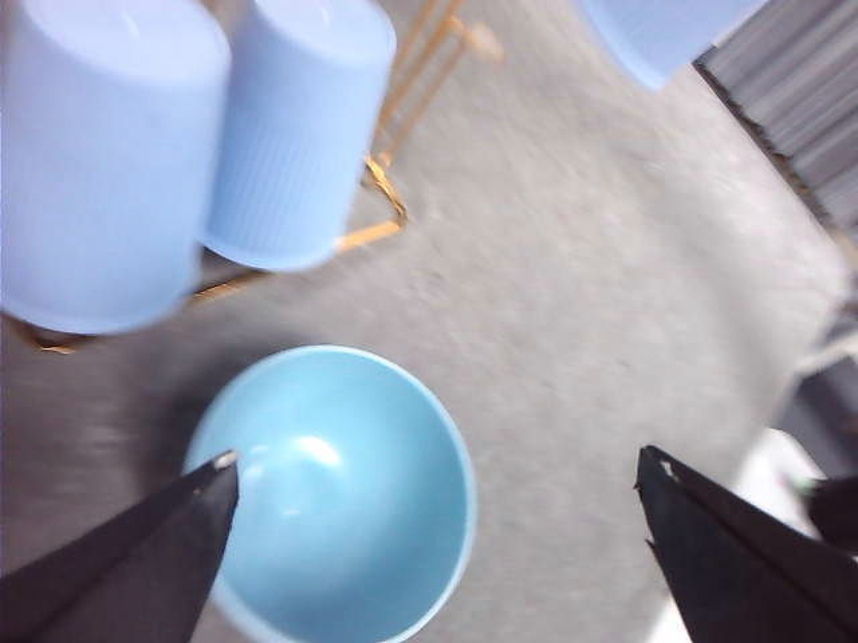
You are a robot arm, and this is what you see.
> How far are the tips of the gripper jaws from the bowl at (355, 521)?
177 mm
> How far are the tips of the gripper jaws from the cup at (114, 83)?
145 mm
